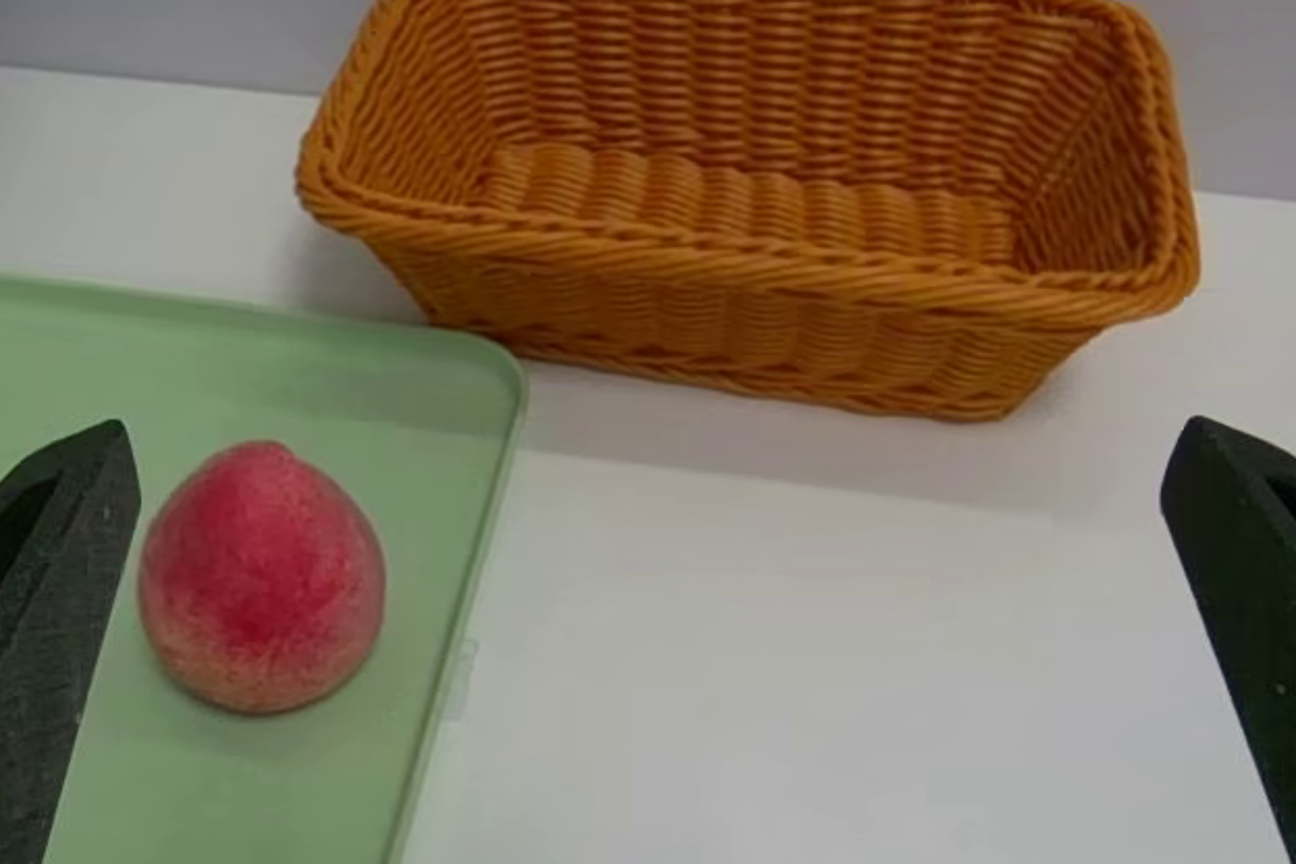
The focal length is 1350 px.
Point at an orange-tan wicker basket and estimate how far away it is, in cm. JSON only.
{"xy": [736, 173], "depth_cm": 57.6}
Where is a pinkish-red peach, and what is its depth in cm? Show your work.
Pixel: (264, 578)
Endpoints: (170, 496), (350, 677)
Size in the image = √((350 − 170)² + (677 − 496)²) = 255 px
Actual size ≈ 7.3 cm
Depth = focal length × actual size ÷ size in the image = 1350 × 7.3 ÷ 255 = 38.6 cm
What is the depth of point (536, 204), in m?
0.564
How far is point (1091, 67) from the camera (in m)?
0.514
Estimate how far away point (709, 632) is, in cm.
43.1
